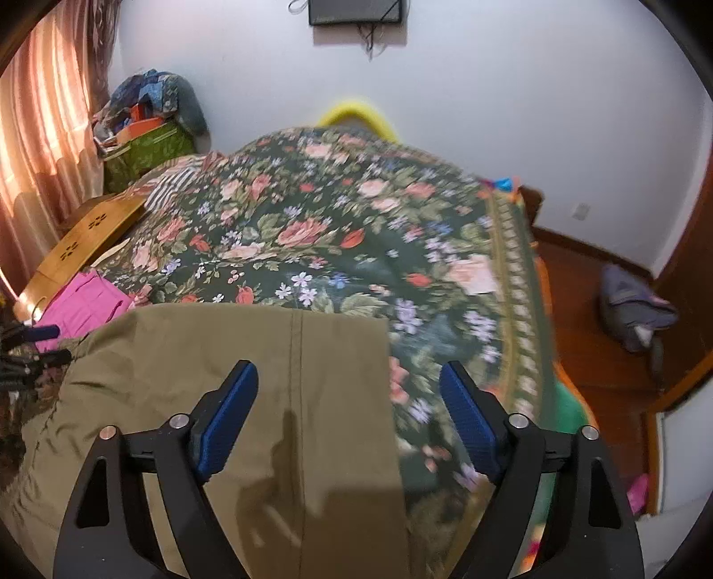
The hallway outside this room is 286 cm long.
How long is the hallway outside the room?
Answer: The hallway is 286 cm long.
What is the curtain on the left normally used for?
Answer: It is normally used to cover a window and block light or give privacy.
What's the z-distance of the spot at pixel (311, 86) from the camera? I need it in m. Answer in a sentence.
Answer: The depth is 1.06 m.
Distance of the bedspread @ (357, 236) relative to the spot at pixel (311, 86)? I need it in m. Tell me briefly.
Answer: About 1.23 m apart.
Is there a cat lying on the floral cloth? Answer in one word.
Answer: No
Is it the case that the spot at pixel (216, 100) lies farther from the camera than the bedspread @ (357, 236)? Reply YES or NO.
Answer: YES
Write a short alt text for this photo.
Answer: A gripper reaches towards a bed with a dark green floral cover and a plain brown cloth on top.
